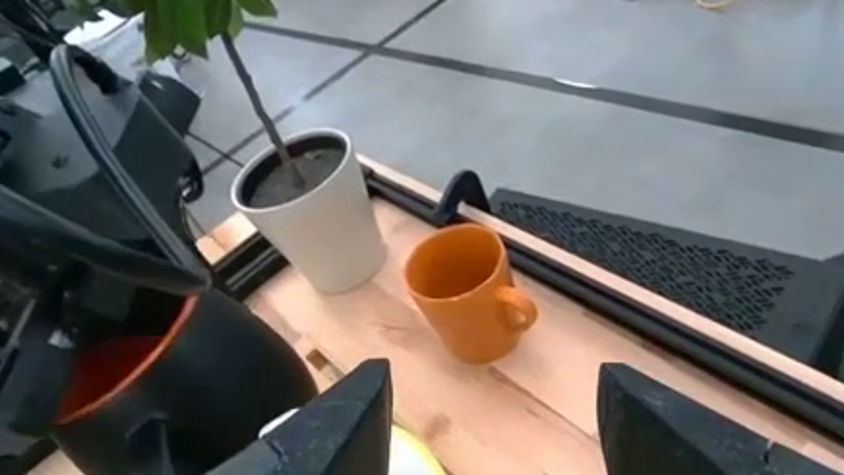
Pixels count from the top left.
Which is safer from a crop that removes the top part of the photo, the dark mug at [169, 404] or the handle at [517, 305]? the dark mug
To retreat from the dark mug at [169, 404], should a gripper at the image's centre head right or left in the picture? right
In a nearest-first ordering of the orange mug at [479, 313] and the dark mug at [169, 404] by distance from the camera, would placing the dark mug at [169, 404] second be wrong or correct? wrong
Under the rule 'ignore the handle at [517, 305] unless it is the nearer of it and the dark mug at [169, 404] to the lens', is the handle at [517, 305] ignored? yes
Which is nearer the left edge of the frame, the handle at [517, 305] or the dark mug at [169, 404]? the dark mug
